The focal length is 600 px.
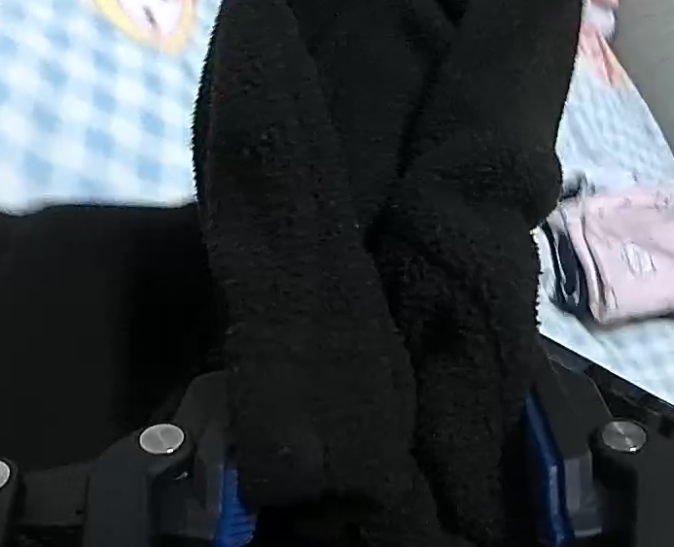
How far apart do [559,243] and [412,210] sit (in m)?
0.41

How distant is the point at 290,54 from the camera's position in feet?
0.32

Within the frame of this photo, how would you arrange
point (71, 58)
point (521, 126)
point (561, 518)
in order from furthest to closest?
point (71, 58) > point (521, 126) > point (561, 518)

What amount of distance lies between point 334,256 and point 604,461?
5.0 centimetres

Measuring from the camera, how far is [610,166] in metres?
0.62

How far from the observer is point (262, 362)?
87 mm

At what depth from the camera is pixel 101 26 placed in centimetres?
28.3

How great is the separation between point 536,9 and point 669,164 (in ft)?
2.53

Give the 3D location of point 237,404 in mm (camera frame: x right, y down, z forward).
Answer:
(-14, 19, 86)

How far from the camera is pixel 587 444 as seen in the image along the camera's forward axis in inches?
3.18

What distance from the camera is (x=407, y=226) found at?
98mm

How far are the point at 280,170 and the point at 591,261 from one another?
419mm

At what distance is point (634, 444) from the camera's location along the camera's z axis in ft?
0.25

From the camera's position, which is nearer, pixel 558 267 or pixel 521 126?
pixel 521 126

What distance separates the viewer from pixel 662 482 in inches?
2.66

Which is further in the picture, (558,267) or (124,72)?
(558,267)

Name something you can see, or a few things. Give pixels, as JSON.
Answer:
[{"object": "bunched fleece", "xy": [392, 148]}]

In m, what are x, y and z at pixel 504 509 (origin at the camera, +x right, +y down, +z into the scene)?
(0.026, 0.039, 0.090)
